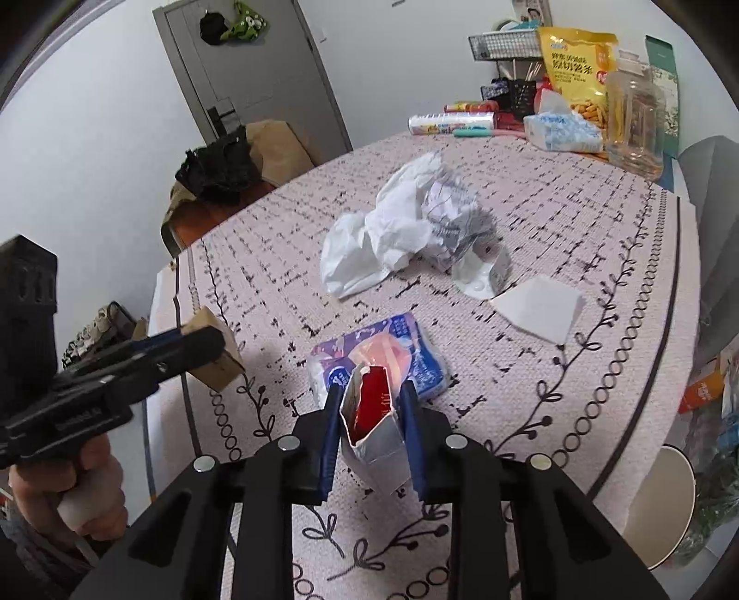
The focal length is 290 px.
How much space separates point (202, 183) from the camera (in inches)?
24.76

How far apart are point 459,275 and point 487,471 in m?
0.168

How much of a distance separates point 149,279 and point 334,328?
6.029 feet

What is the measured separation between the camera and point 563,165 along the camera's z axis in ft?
1.028

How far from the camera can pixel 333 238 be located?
0.225 m

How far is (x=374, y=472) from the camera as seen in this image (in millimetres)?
109

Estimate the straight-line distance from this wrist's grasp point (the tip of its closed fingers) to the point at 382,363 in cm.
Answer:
3.0

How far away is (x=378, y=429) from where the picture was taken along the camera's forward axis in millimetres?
96

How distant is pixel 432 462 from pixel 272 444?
0.047 meters

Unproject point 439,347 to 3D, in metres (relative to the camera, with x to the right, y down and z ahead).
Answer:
(0.044, 0.019, 0.176)

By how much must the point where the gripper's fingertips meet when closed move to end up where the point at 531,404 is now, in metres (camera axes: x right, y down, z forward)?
(0.087, 0.011, 0.003)

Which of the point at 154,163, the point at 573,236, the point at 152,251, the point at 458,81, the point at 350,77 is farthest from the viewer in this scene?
the point at 152,251

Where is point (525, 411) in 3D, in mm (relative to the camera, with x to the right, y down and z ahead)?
(84, 51, 131)

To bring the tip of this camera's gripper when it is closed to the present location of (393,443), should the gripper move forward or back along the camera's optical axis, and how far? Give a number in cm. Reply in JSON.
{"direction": "back", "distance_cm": 2.5}

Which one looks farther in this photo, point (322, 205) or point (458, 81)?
point (458, 81)

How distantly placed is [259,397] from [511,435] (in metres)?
0.164

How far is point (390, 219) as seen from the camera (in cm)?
20.2

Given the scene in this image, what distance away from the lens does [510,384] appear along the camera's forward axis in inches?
5.68

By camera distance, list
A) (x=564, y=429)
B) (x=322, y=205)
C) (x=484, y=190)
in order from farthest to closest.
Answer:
(x=322, y=205) > (x=484, y=190) > (x=564, y=429)

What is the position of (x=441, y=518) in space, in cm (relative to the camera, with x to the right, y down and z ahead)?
(3.4, 9.6, 10.8)

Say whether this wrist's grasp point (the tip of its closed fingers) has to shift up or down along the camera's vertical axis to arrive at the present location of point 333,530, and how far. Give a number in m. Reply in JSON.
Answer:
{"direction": "down", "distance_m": 0.073}

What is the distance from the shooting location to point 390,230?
19.9cm

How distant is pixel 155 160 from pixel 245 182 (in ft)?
3.483

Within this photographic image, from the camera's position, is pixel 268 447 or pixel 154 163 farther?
pixel 154 163

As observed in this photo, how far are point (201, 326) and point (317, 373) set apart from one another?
7.9 cm

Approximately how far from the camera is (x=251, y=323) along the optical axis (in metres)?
0.244
